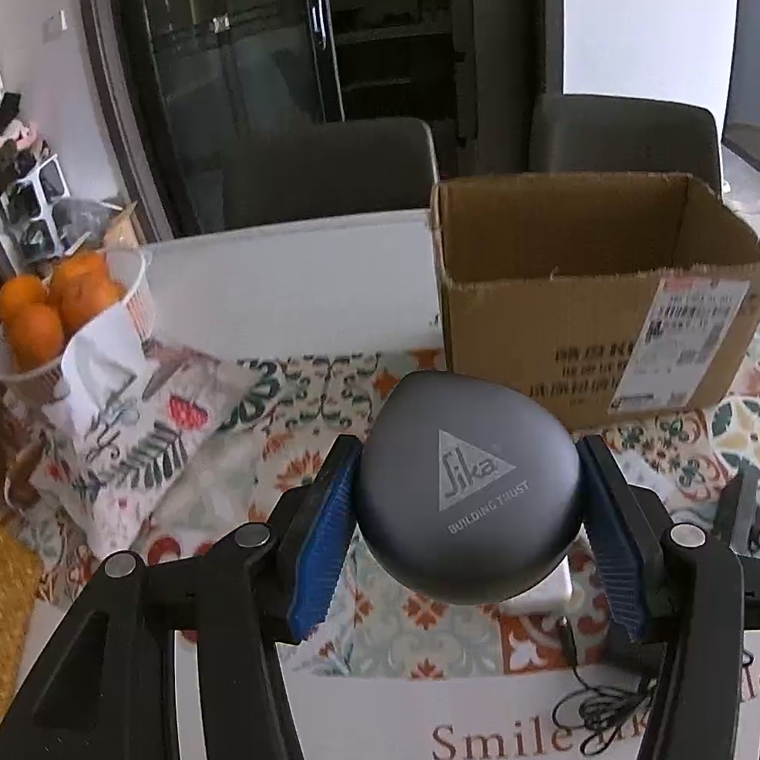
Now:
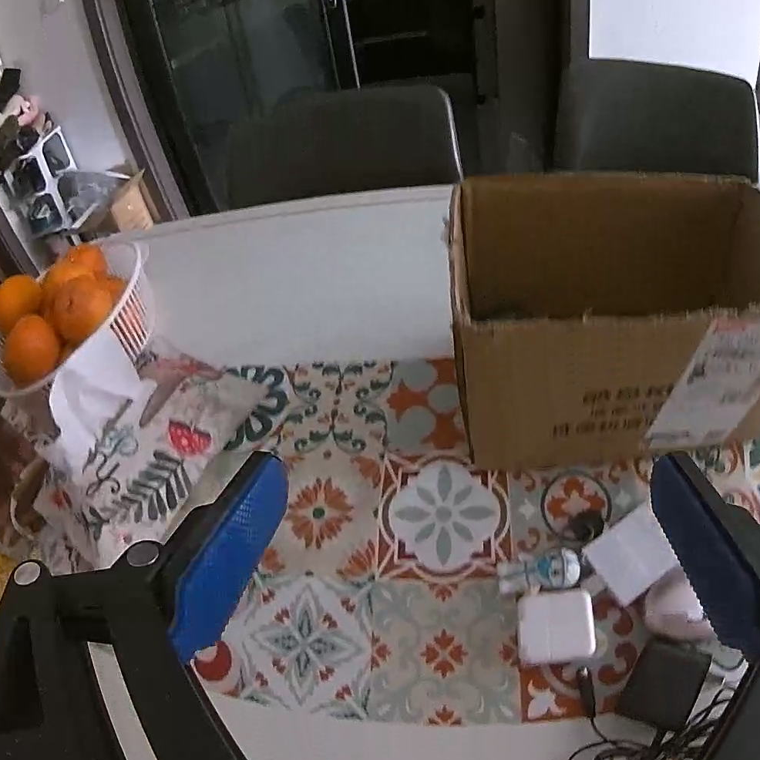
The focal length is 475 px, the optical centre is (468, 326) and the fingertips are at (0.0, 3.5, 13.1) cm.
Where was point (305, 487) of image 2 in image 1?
[294, 460]
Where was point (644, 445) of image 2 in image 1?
[613, 409]
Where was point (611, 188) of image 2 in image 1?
[570, 185]
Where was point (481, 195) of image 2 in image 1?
[456, 193]
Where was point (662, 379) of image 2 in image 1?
[623, 337]
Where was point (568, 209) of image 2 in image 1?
[534, 202]
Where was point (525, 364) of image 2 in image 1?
[502, 322]
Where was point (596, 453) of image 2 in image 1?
[570, 417]
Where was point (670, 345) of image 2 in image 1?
[626, 302]
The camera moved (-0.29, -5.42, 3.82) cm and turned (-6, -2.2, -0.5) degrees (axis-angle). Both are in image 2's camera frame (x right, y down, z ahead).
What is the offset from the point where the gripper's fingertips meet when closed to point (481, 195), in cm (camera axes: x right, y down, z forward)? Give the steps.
Same point in image 1: (456, 193)
Lens distortion: small
With the camera's turn undone = (456, 193) rotated by (6, 2.2, 0.5) degrees = (476, 138)
Parallax in y = 138 − 195 = -57 px
Pixels from centre = 138 − 326 = -188 px
Depth = (focal length × move down − pixels from centre × move ahead) / parallax = (475 × (-5.42) − (-188) × 3.82) / (-57) = (-2574.5 − (-718.16)) / (-57) = -1856.34 / (-57) = 32.6 cm
Right of the camera ≈ 0.9 cm
Down from the camera ≈ -9.2 cm
From the fingertips = (right, down, depth) − fingertips = (0.9, -9.2, 32.6) − (0.0, 3.5, 13.1) = (0.9, -12.7, 19.5) cm
Between the fingers? no
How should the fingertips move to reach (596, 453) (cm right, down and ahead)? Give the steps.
Same point in image 1: (570, 417)
Lens distortion: small
With the camera's turn undone = (570, 417) rotated by (6, 2.2, 0.5) degrees = (587, 368)
Parallax in y = 368 − 453 = -85 px
Pixels from centre = 368 − 326 = 42 px
Depth = (focal length × move down − pixels from centre × move ahead) / parallax = (475 × (-5.42) − 42 × 3.82) / (-85) = (-2574.5 − 160.44) / (-85) = -2734.94 / (-85) = 32.2 cm
Right of the camera ≈ 9.1 cm
Down from the camera ≈ 9.1 cm
From the fingertips = (right, down, depth) − fingertips = (9.1, 9.1, 32.2) − (0.0, 3.5, 13.1) = (9.1, 5.6, 19.1) cm
Between the fingers? no
